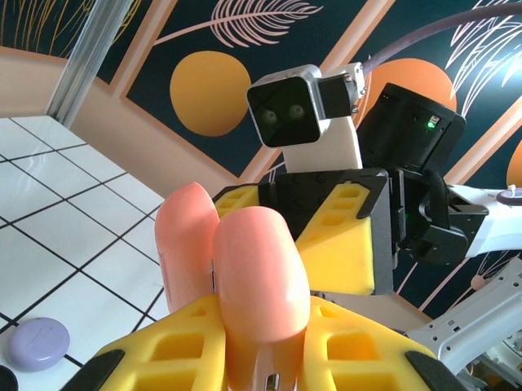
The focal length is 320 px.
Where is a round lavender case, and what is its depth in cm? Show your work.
Location: (38, 342)
Edge pixels: (18, 326), (56, 363)
Apparent span = √((56 - 18)² + (363 - 326)²) = 53 px
Actual span ≈ 4.8 cm
Depth = focal length × actual span / apparent span = 320 × 4.8 / 53 = 29.0 cm
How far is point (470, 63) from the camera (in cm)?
61.9
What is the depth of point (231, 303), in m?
0.07
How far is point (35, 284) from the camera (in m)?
0.35
